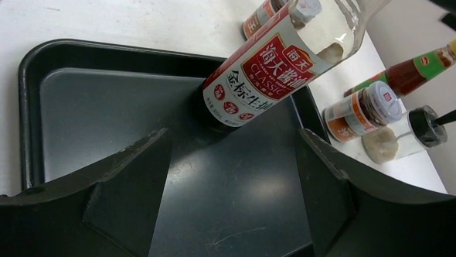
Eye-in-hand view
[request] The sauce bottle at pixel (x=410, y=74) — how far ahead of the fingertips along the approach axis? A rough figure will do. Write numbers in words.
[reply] twenty-four centimetres
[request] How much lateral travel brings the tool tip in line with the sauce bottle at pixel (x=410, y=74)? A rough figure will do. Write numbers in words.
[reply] right by twenty-seven centimetres
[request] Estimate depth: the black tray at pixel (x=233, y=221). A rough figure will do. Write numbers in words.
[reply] twenty-nine centimetres
